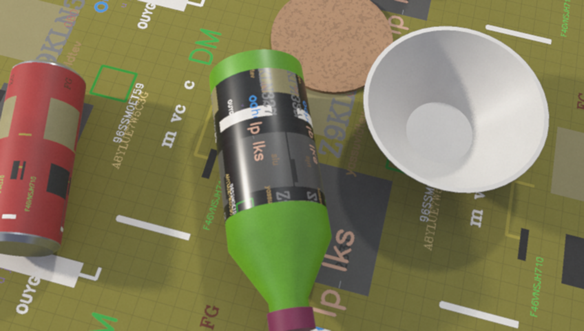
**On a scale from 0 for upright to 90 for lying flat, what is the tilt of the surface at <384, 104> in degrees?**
39°

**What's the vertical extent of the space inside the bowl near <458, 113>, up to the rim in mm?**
46 mm

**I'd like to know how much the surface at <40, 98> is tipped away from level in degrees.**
16°

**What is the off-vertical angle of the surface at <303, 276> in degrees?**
46°

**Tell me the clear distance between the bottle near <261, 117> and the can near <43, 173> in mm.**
95 mm

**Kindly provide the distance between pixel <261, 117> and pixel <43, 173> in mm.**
151 mm

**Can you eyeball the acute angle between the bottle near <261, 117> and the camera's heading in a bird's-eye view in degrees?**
13°

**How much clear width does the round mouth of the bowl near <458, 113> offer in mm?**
126 mm

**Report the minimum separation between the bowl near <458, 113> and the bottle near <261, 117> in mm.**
38 mm

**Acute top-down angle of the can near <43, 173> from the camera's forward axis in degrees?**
4°

